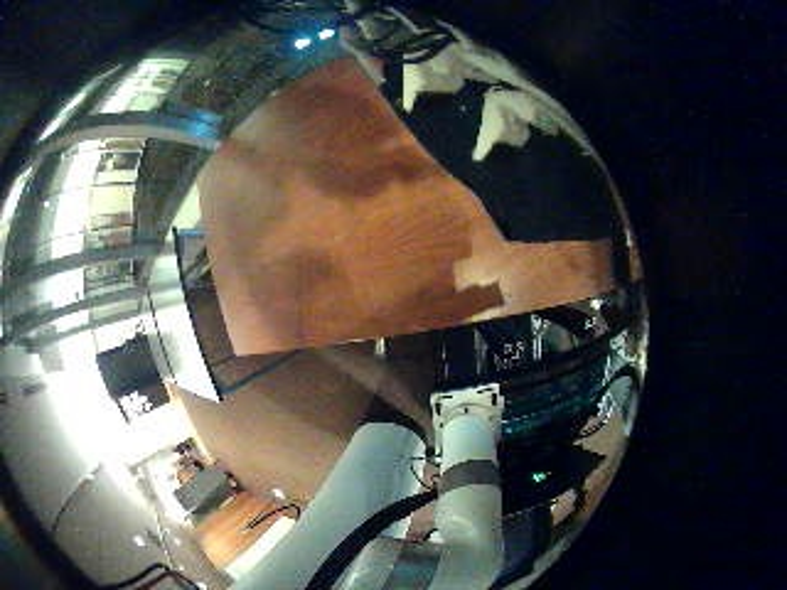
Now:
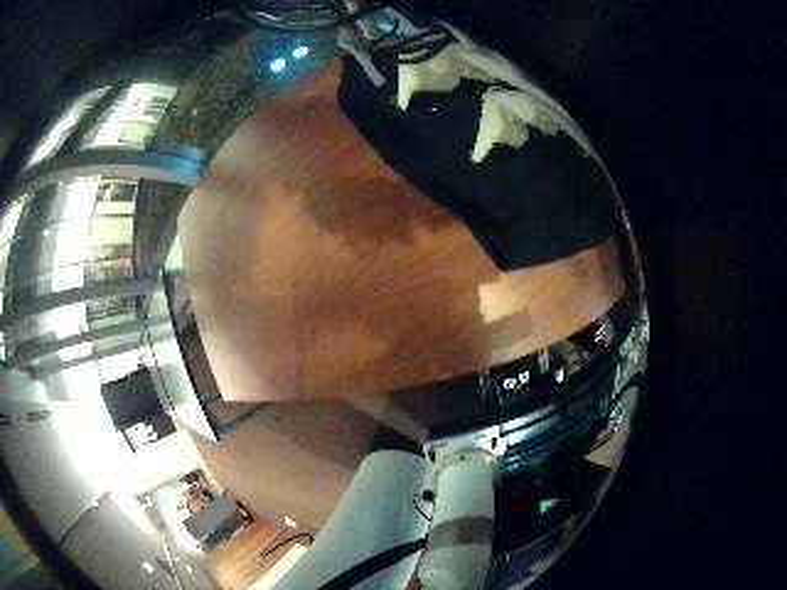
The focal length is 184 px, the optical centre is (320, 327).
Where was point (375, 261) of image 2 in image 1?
[399, 227]
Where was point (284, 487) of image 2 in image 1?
[276, 458]
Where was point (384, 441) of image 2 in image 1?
[378, 415]
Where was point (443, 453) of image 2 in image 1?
[448, 405]
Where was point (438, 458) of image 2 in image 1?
[443, 410]
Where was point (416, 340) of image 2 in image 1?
[430, 295]
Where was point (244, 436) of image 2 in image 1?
[242, 403]
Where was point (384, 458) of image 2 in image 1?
[377, 429]
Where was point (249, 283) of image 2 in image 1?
[277, 241]
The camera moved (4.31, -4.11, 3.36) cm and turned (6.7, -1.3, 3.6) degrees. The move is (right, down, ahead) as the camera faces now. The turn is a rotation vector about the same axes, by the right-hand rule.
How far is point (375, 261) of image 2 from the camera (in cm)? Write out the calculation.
Same point in image 1: (399, 227)
Lens distortion: too large to triangulate
Depth by eye ≈ 19.9 cm
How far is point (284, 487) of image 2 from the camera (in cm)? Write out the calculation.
Same point in image 1: (276, 458)
Lens distortion: too large to triangulate
Depth by eye ≈ 185.6 cm
